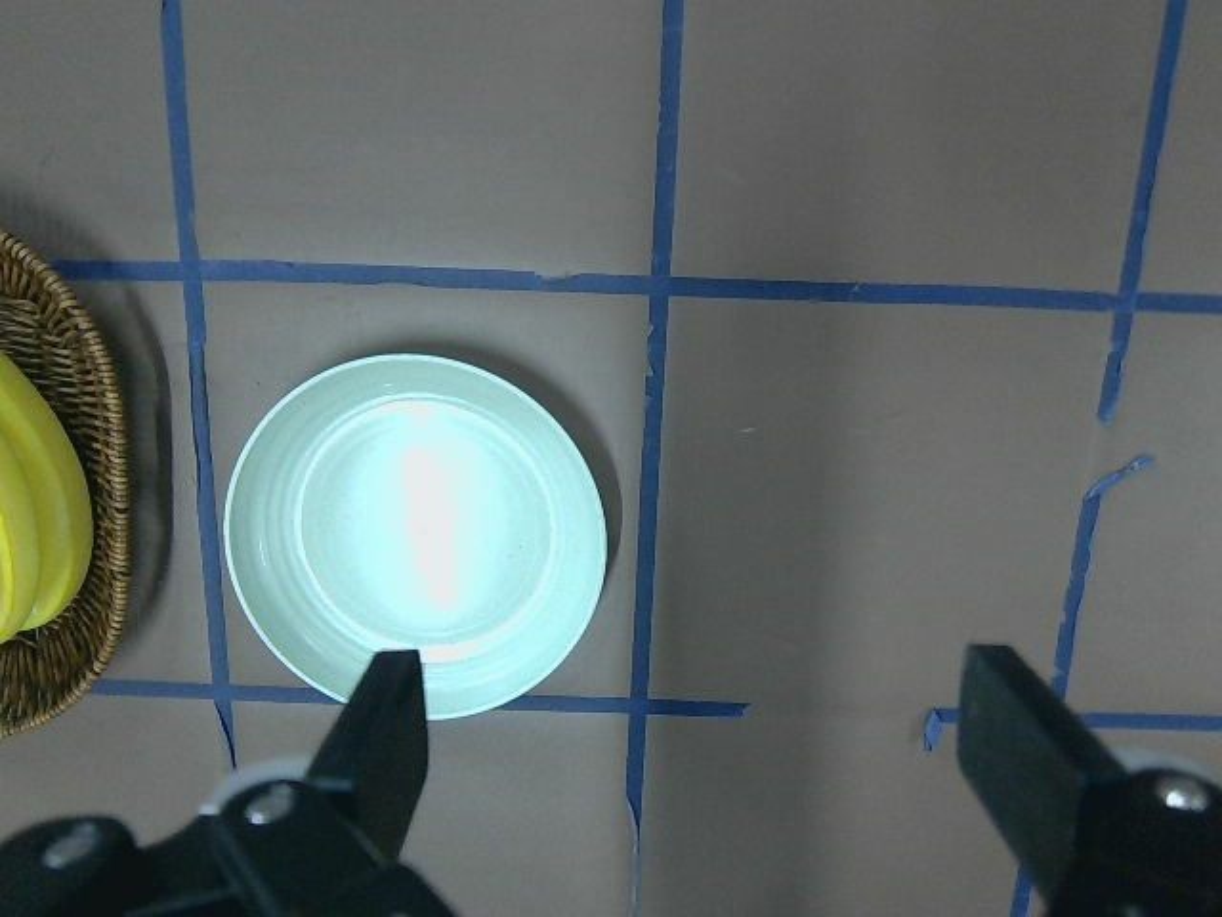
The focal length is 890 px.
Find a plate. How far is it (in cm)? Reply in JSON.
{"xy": [413, 507], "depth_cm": 47.7}
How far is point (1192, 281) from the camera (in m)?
0.454
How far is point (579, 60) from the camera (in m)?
0.428
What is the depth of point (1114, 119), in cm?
43.4
